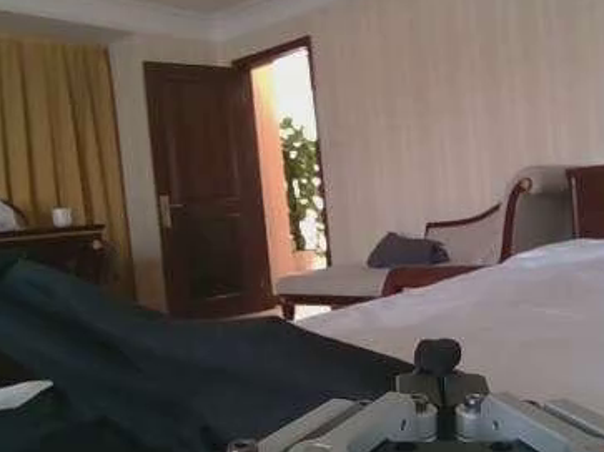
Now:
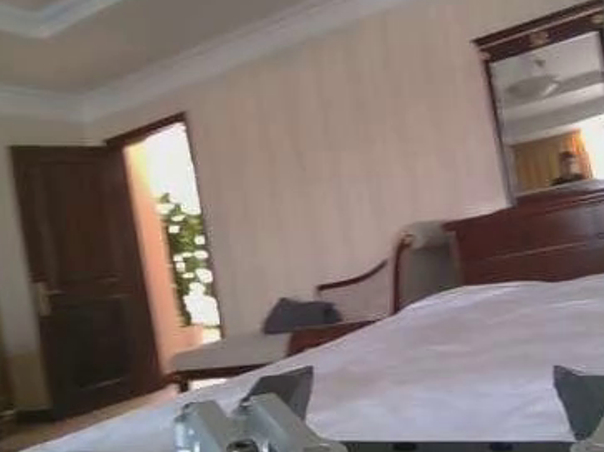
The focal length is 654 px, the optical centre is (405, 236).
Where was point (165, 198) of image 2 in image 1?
[287, 123]
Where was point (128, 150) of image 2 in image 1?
[255, 72]
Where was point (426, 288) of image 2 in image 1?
[540, 237]
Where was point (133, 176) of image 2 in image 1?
[258, 99]
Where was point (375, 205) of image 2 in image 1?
[494, 144]
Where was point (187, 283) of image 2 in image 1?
[303, 208]
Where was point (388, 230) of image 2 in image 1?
[505, 172]
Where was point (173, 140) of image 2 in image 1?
[297, 64]
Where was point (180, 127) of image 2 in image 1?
[303, 51]
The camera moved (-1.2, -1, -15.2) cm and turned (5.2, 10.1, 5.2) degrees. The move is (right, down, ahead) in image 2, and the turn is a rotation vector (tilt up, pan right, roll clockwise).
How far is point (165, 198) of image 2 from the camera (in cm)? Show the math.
Same point in image 1: (287, 123)
Lens distortion: small
Without the rotation = (287, 123) rotated by (-5.2, -10.1, -5.2) degrees = (157, 196)
Shift in x = 157 - 165 = -8 px, too small to triangulate
Estimated depth ~ 525.5 cm
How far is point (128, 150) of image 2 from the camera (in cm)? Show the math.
Same point in image 1: (255, 72)
Lens distortion: small
Without the rotation = (255, 72) rotated by (-5.2, -10.1, -5.2) degrees = (119, 146)
Shift in x = 119 - 128 = -9 px, too small to triangulate
Estimated depth ~ 518.1 cm
